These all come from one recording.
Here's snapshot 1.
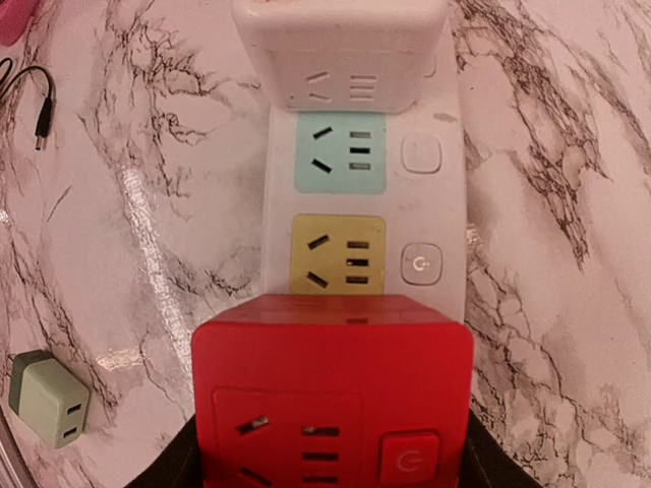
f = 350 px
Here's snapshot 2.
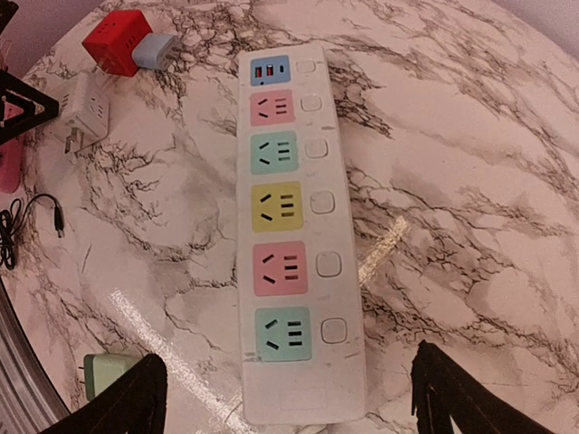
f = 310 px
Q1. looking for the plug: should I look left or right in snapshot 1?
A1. Left.

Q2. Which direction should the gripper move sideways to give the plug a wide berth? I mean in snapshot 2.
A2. Right.

